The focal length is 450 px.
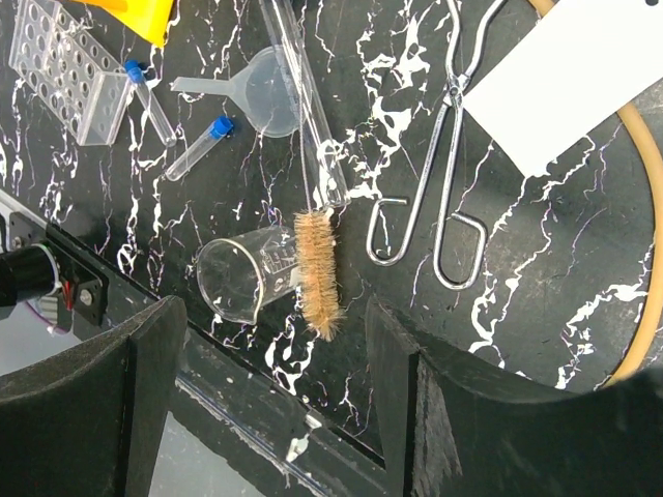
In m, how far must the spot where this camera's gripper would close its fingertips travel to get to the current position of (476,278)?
0.178

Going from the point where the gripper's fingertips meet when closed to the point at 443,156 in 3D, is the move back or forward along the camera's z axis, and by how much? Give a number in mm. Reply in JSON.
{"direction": "forward", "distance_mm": 135}

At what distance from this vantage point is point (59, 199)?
19.59 inches

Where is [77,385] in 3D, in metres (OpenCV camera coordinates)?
(-0.044, 0.024, 0.073)

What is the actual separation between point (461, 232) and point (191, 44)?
259 millimetres

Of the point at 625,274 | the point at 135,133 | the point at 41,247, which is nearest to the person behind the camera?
the point at 625,274

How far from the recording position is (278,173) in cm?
34.4

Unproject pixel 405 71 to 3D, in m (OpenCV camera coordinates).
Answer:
(0.045, -0.109, 0.282)

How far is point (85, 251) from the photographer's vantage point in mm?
500

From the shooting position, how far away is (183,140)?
383mm

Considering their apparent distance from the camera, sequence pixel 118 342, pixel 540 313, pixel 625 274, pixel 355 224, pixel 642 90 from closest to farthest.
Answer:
pixel 118 342
pixel 642 90
pixel 625 274
pixel 540 313
pixel 355 224

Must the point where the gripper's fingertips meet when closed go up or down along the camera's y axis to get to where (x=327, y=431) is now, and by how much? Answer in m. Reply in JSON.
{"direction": "down", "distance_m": 0.135}

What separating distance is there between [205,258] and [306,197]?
3.40 inches

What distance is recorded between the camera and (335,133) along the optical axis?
1.036 feet

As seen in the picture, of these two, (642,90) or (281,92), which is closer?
(642,90)

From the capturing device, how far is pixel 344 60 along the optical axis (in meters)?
0.300

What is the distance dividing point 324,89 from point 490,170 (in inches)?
4.86

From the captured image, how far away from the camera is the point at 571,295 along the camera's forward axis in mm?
267

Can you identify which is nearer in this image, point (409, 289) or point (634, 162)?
point (634, 162)

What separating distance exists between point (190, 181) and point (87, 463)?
1.115 ft

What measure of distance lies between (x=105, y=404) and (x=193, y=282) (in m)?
0.346

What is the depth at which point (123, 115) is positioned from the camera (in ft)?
1.365

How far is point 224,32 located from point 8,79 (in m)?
0.339

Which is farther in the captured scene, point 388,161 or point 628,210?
point 388,161

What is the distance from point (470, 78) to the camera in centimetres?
26.4

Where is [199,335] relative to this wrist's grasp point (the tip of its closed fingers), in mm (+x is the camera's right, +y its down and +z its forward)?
(-111, 68, 287)

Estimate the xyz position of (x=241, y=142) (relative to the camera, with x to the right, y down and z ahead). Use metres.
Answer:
(-0.072, -0.085, 0.355)
